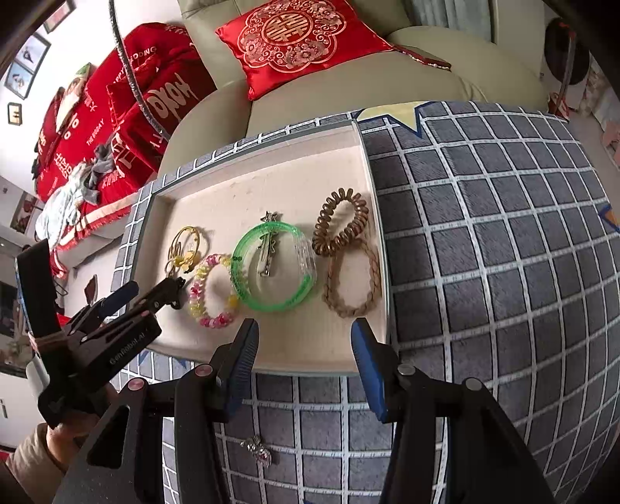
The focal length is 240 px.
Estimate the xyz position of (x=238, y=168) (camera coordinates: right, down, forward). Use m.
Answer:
(-0.075, -0.111, 0.252)

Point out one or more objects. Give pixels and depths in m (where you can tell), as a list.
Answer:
- small silver brooch (258,451): 0.161 m
- star hairpin (267,247): 0.209 m
- brown coil tie (341,225)
- grey checked cloth (484,252): 0.147 m
- braided tie (350,306)
- green bangle (240,278)

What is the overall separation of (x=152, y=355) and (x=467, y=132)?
0.447m

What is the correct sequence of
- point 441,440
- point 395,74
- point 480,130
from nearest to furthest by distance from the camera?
point 441,440 < point 480,130 < point 395,74

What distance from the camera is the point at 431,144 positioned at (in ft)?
0.625

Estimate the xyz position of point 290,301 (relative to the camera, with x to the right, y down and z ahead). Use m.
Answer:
(-0.010, 0.027, 0.177)

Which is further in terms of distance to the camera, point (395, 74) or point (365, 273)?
point (395, 74)

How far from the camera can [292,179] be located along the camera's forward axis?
23.2cm

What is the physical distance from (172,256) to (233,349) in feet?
0.718

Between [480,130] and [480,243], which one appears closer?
[480,243]

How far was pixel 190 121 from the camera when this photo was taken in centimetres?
50.6

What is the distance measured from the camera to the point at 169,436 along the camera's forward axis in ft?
0.651

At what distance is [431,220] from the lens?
0.172 m

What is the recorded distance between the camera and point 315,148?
225 mm

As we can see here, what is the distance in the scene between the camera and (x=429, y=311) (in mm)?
154

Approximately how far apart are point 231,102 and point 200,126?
12.4 centimetres

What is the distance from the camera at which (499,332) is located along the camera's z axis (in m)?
0.126

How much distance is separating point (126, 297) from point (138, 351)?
118 mm
